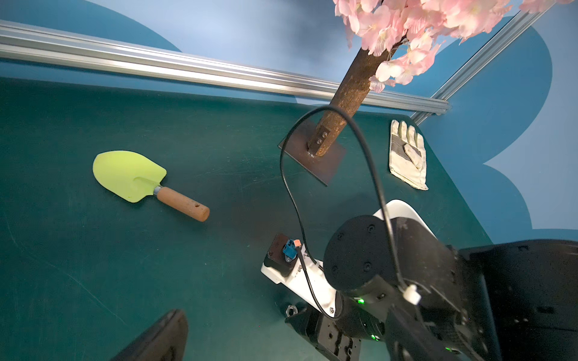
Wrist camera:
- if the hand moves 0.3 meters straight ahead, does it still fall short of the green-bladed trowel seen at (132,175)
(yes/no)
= No.
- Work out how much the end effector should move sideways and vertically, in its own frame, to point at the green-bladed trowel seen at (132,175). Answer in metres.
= left by 0.235 and down by 0.027
